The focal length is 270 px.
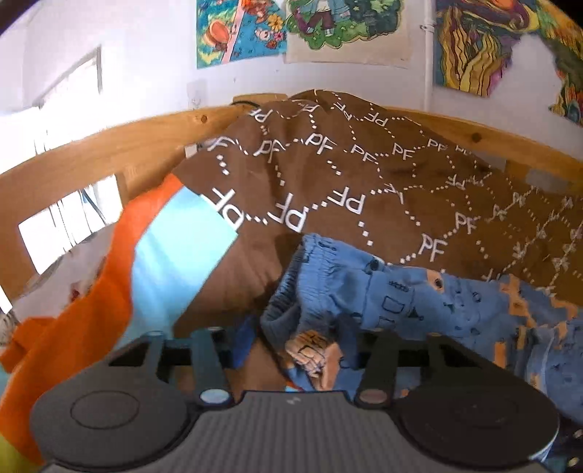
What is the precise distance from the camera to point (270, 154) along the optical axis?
0.791 feet

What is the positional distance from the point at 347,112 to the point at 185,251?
0.297m

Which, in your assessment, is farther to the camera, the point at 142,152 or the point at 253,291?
the point at 142,152

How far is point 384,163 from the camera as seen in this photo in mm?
315

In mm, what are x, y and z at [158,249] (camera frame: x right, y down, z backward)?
(-77, -1, -140)

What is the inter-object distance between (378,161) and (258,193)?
179 millimetres

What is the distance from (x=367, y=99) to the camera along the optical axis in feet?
1.573

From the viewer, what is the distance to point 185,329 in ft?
0.460

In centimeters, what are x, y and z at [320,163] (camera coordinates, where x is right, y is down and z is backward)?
(2.4, -8.6, -25.3)

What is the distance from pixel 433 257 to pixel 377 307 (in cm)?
11.2

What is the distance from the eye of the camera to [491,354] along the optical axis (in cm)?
18.7

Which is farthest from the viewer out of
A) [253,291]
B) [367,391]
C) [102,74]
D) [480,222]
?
[102,74]

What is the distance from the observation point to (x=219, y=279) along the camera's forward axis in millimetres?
159

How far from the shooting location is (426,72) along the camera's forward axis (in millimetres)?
406

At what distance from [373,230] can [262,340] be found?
0.144 meters

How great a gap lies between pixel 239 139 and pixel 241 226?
10.6 cm

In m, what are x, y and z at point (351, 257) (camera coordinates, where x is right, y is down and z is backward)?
(0.041, 0.004, -0.196)

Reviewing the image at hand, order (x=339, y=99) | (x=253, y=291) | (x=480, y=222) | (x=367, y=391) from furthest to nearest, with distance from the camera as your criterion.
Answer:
1. (x=339, y=99)
2. (x=480, y=222)
3. (x=253, y=291)
4. (x=367, y=391)

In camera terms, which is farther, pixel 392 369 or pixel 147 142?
pixel 147 142

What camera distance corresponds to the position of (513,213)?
1.105ft

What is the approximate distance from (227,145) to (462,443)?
23.6 centimetres

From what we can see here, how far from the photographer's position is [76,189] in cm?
21.8

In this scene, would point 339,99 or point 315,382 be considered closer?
point 315,382
